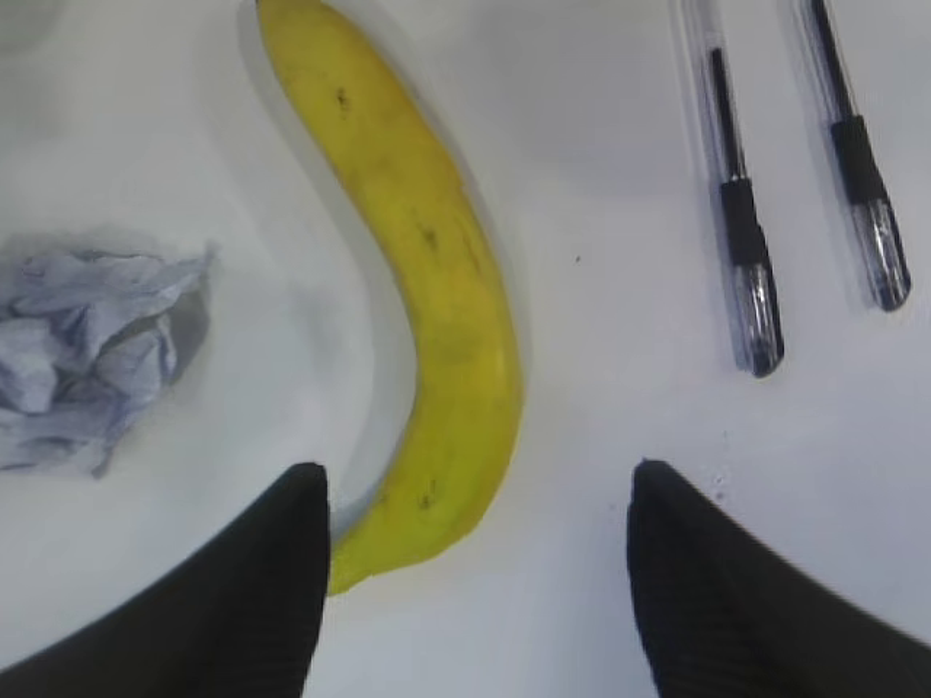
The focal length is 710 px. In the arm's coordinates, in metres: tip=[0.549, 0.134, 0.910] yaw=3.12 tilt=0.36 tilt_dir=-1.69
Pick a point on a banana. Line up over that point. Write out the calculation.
Banana: at (437, 278)
Where the gripper would land: (464, 426)
Offset right in the image: about -0.009 m
Offset up in the image: about 0.045 m
Image right, in the arm's axes = (cos(yaw), sin(yaw)) = (cos(3.12), sin(3.12)) = (-1.000, 0.022)
Image up, in the arm's axes = (-sin(yaw), cos(yaw)) = (-0.022, -1.000)
Move = offset right * image right + offset up * image up = -0.009 * (-1.000, 0.022) + 0.045 * (-0.022, -1.000) = (0.008, -0.045) m
Target = tip + move = (0.549, 0.134) + (0.008, -0.045) = (0.557, 0.089) m
Distance to move = sqrt(0.008^2 + (-0.045)^2) = 0.046 m
Lined up to begin with (within 0.02 m)? 0.046 >= 0.02, so no
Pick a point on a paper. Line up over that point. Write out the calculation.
Paper: at (88, 349)
Where the gripper would land: (464, 426)
Offset right in the image: about -0.112 m
Offset up in the image: about 0.023 m
Image right, in the arm's axes = (cos(yaw), sin(yaw)) = (cos(3.12), sin(3.12)) = (-1.000, 0.022)
Image up, in the arm's axes = (-sin(yaw), cos(yaw)) = (-0.022, -1.000)
Move = offset right * image right + offset up * image up = -0.112 * (-1.000, 0.022) + 0.023 * (-0.022, -1.000) = (0.111, -0.025) m
Target = tip + move = (0.549, 0.134) + (0.111, -0.025) = (0.660, 0.109) m
Distance to move = sqrt(0.111^2 + (-0.025)^2) = 0.114 m
Lined up to begin with (within 0.02 m)? 0.114 >= 0.02, so no
